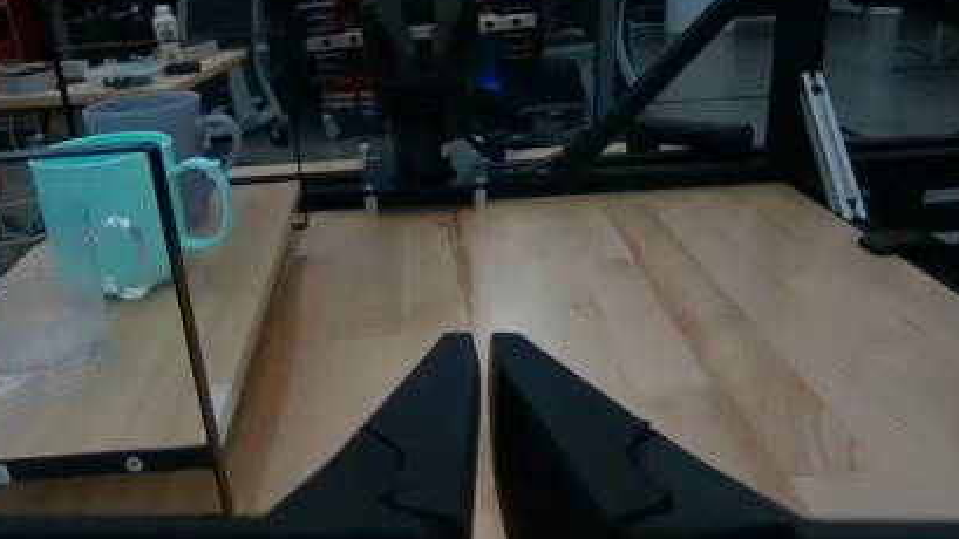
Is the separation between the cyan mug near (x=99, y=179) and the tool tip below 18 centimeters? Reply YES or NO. NO.
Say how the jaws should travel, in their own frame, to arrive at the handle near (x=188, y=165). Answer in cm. Left: 16.0 centimeters, then down: 6.0 centimeters, then forward: 36.7 centimeters.
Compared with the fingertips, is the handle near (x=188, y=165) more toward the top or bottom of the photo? Top.
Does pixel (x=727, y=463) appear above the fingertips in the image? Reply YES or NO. NO.
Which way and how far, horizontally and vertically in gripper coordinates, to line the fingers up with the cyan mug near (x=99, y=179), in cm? Left: 20.3 centimeters, then down: 6.0 centimeters.
